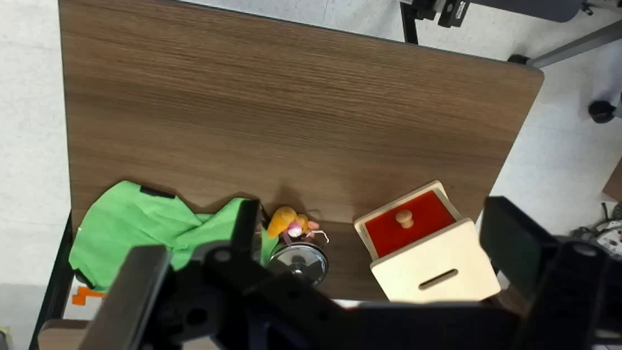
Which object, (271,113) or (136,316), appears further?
(271,113)

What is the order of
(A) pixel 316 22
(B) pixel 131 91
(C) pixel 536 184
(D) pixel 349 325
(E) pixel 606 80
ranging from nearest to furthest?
(D) pixel 349 325, (B) pixel 131 91, (A) pixel 316 22, (E) pixel 606 80, (C) pixel 536 184

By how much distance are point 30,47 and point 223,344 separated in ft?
4.323

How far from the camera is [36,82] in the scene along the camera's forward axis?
1.161m

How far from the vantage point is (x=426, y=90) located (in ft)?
1.830

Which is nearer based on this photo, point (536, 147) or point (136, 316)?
point (136, 316)

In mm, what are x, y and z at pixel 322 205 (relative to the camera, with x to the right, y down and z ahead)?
(18, 47, 631)

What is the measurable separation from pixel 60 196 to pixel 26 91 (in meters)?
0.360

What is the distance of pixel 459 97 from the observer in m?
0.567

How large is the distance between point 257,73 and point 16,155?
112.2 cm

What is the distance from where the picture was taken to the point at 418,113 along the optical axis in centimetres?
57.3

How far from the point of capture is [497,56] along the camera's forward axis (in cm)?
125.7

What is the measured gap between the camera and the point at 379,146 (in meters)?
0.591

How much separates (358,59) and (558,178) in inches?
50.98

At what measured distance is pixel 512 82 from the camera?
1.849 feet

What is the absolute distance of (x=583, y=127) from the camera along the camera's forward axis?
140.5 cm

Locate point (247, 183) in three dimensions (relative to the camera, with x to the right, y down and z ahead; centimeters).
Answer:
(-9.4, 1.2, 60.2)
